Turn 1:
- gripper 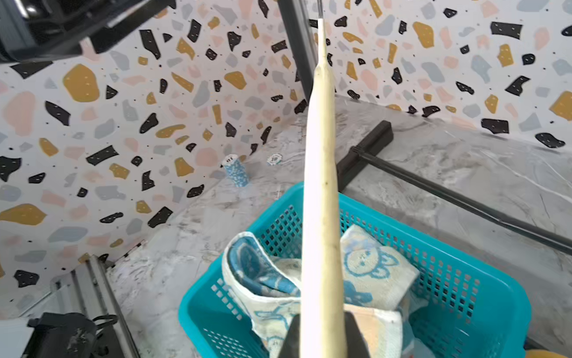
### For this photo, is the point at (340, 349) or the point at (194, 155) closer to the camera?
The point at (340, 349) sits closer.

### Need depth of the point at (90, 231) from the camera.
Approximately 71.1 centimetres.

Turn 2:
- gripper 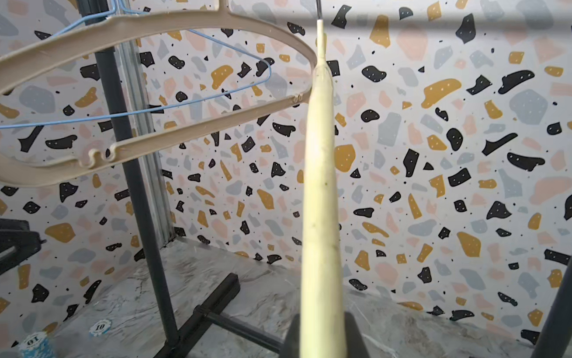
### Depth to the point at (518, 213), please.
Depth: 50.4 centimetres.

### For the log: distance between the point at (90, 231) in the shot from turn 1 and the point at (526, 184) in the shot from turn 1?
The distance is about 88.3 centimetres.

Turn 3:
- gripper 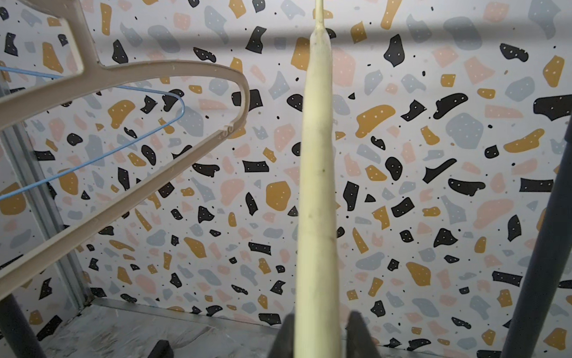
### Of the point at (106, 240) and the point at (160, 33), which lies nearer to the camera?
The point at (160, 33) is closest.

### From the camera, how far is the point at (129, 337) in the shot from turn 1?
It's 54.1 centimetres away.

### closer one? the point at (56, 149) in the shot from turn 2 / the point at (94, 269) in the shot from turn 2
The point at (56, 149) in the shot from turn 2 is closer to the camera.

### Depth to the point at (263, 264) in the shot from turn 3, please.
Its depth is about 68.8 centimetres.

